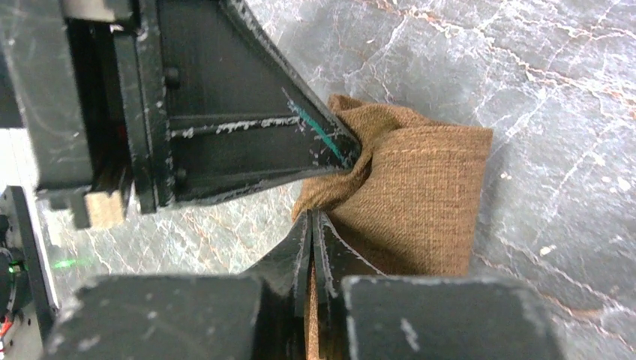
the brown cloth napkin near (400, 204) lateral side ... right
